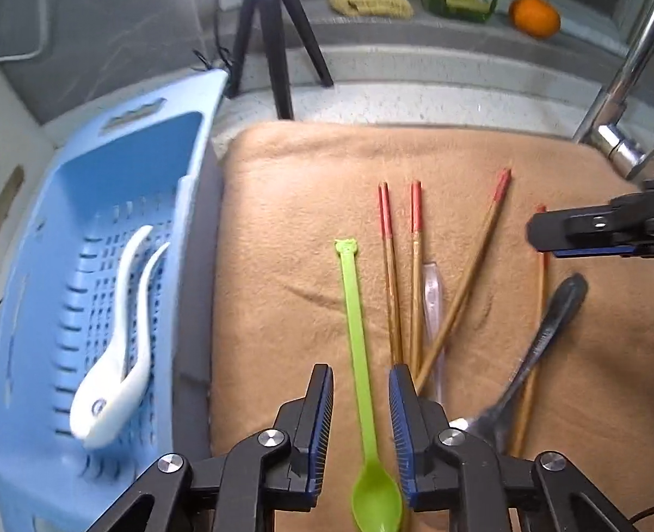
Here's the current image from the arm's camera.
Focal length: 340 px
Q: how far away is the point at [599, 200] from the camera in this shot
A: 22.4 centimeters
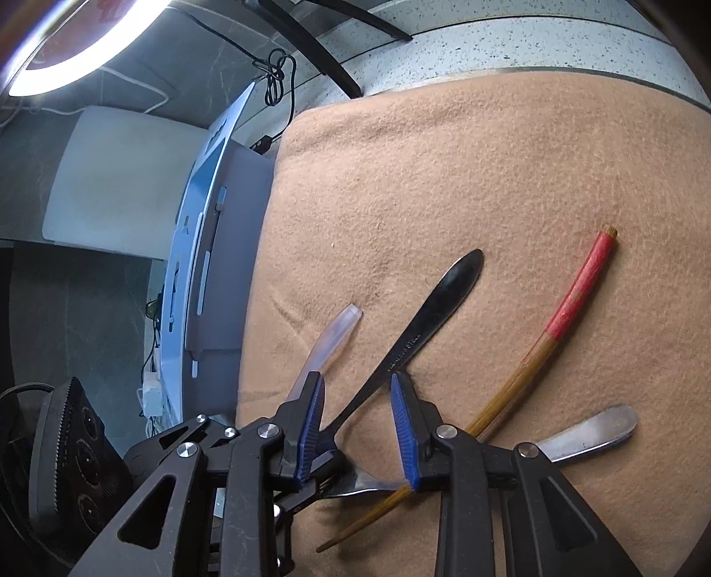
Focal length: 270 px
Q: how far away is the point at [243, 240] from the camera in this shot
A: 21.1 centimeters
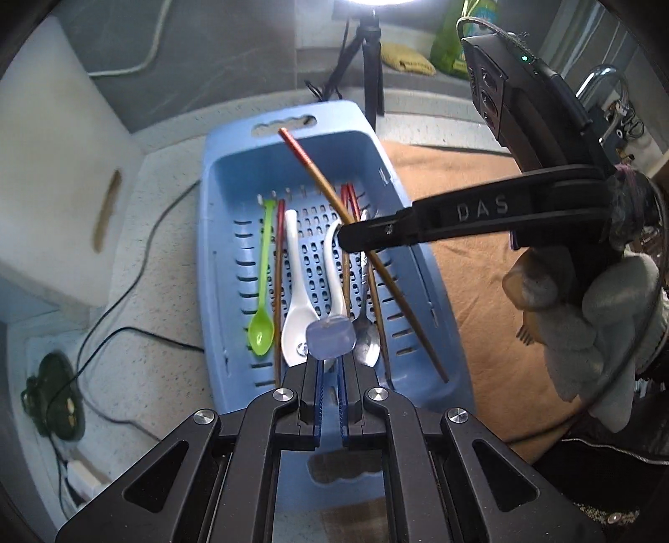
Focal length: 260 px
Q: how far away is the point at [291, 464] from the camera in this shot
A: 14.1 centimeters
